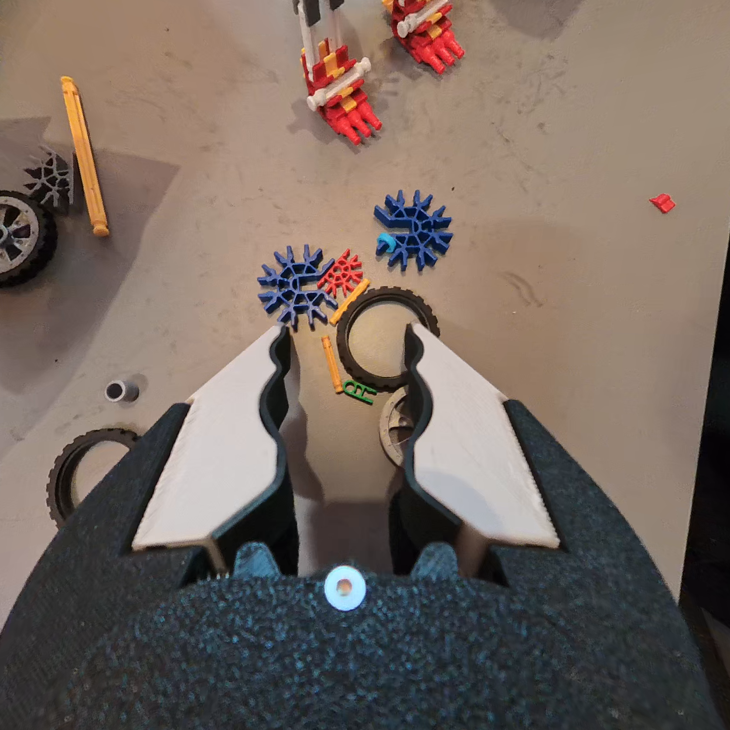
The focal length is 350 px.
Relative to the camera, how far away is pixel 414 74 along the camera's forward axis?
180 mm

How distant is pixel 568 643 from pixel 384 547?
0.11 meters

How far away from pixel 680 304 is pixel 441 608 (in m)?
0.18

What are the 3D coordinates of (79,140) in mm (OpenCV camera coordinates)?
(-137, -107, 161)

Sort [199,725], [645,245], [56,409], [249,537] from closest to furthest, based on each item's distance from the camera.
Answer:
[199,725]
[249,537]
[56,409]
[645,245]

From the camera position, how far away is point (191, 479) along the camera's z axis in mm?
70

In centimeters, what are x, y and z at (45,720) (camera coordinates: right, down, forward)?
(-3.6, 4.0, 3.9)

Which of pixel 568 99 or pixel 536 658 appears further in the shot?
pixel 568 99

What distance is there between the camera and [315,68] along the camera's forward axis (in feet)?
0.50

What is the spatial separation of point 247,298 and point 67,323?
82mm

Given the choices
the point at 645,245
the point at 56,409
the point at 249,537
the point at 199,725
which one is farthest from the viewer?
the point at 645,245

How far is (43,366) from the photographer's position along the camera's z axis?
5.91 inches

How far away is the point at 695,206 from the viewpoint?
0.565 feet

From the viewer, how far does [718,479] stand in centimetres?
17.5

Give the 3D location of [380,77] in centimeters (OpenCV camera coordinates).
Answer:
(0.7, -14.6, 17.9)

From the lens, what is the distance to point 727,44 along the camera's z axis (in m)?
0.19

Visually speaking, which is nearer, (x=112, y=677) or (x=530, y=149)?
(x=112, y=677)

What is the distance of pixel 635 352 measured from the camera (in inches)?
6.31

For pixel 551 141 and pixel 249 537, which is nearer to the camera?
pixel 249 537

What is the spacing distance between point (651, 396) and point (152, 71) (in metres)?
0.28

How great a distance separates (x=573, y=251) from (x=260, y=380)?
0.505 ft

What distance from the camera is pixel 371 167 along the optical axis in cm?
17.1

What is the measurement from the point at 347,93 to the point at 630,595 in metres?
0.20
